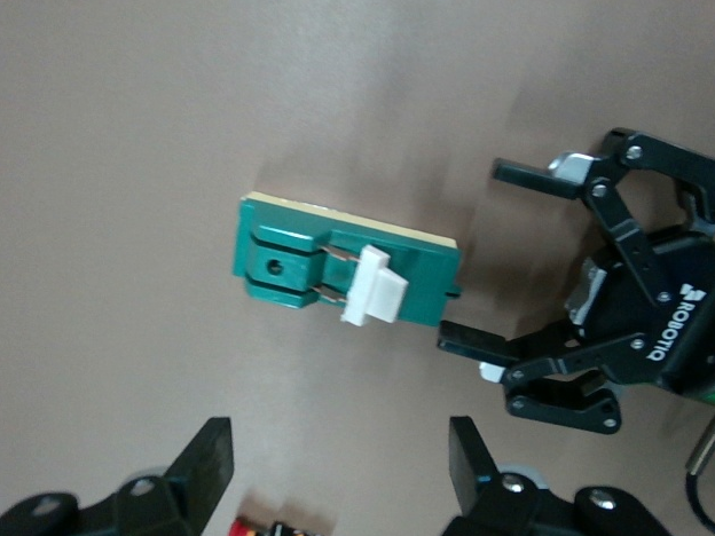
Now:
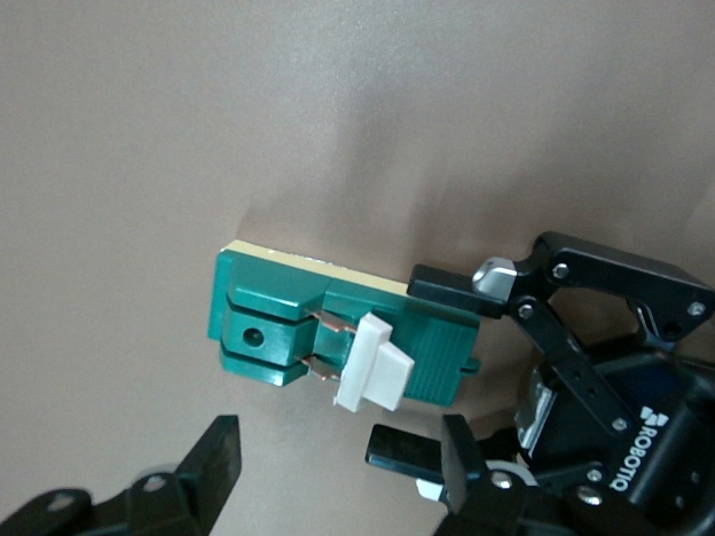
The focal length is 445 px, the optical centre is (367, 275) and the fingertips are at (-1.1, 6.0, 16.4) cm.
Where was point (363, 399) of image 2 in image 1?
[367, 315]
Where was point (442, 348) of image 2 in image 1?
[430, 274]
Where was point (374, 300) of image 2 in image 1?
[372, 236]
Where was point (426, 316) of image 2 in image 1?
[416, 248]
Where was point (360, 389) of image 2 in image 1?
[363, 307]
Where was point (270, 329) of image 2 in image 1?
[289, 260]
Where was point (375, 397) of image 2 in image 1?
[376, 313]
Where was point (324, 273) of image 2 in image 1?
[330, 216]
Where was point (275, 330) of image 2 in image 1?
[293, 261]
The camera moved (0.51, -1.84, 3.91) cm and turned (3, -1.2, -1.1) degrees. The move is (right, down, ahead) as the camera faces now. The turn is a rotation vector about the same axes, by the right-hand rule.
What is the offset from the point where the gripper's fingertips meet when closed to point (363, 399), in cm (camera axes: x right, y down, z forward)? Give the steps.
Same point in image 1: (367, 315)
Lens distortion: small
Without the rotation = (367, 315) rotated by (-3, 1.2, 1.1) degrees = (375, 339)
Shift in y = 339 - 399 = -60 px
Pixels from centre = 339 - 275 = 64 px
Depth = (focal length * move down - pixels from centre * move ahead) / shift = (445 * (-1.84) - 64 * 3.91) / (-60) = (-818.8 - 250.24) / (-60) = -1069.04 / (-60) = 17.8 cm
Right of the camera = (x - centre x) * depth / focal length = (363 - 367) * 17.8 / 445 = -0.2 cm
Down from the camera = (y - centre y) * depth / focal length = (399 - 275) * 17.8 / 445 = 5.0 cm
Offset = (right, down, depth) - fingertips = (-0.2, 5.0, 17.8) - (-1.1, 6.0, 16.4) = (0.9, -1.0, 1.4) cm
Between the fingers? no
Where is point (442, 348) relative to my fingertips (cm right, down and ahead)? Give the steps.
Same point in image 1: (430, 274)
Lens distortion: small
Without the rotation = (430, 274) rotated by (-3, 1.2, 1.1) degrees = (439, 299)
Shift in y = 299 - 348 = -49 px
Pixels from centre = 299 - 275 = 24 px
Depth = (focal length * move down - pixels from centre * move ahead) / shift = (445 * (-1.84) - 24 * 3.91) / (-49) = (-818.8 - 93.84) / (-49) = -912.64 / (-49) = 18.6 cm
Right of the camera = (x - centre x) * depth / focal length = (442 - 367) * 18.6 / 445 = 3.1 cm
Down from the camera = (y - centre y) * depth / focal length = (348 - 275) * 18.6 / 445 = 3.1 cm
Offset = (right, down, depth) - fingertips = (3.1, 3.1, 18.6) - (-1.1, 6.0, 16.4) = (4.2, -2.9, 2.2) cm
Between the fingers? no
